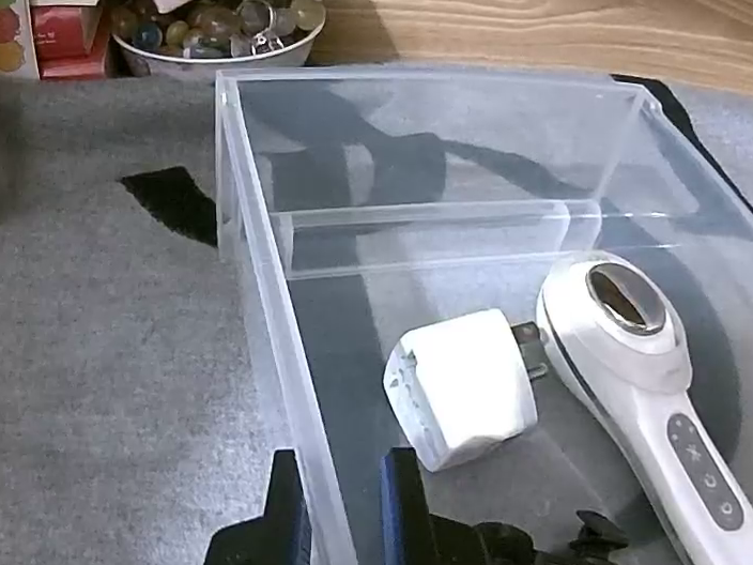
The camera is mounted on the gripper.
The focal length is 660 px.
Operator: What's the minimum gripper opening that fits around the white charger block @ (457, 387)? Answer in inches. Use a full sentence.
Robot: The physical width of the white charger block @ (457, 387) comes out to 1.5 inches.
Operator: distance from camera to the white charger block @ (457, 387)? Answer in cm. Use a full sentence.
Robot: The range from the camera to the white charger block @ (457, 387) is 17.0 centimeters.
